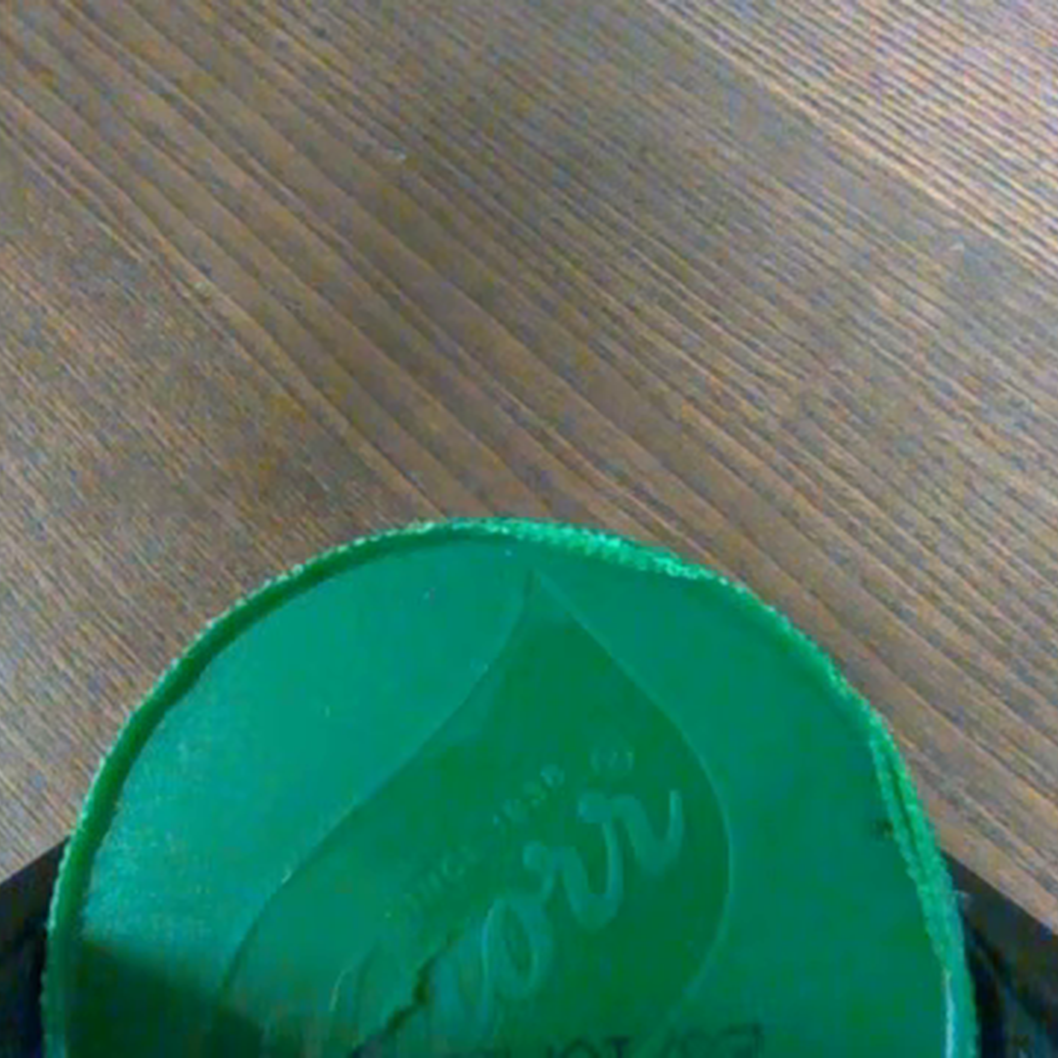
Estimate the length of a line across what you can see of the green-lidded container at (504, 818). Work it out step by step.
True size ≈ 5.9 cm
Opposite edges: (95, 789), (909, 789)
Size in the image = 909 − 95 = 814 px
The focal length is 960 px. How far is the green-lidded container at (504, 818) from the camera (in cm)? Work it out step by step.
Depth = focal length × true size / size in the image = 960 × 5.9 / 814 = 7.0 cm
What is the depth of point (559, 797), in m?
0.068
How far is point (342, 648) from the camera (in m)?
0.073
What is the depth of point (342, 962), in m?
0.067
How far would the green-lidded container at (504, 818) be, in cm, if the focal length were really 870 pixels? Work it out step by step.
Depth = focal length × true size / size in the image = 870 × 5.9 / 814 = 6.3 cm
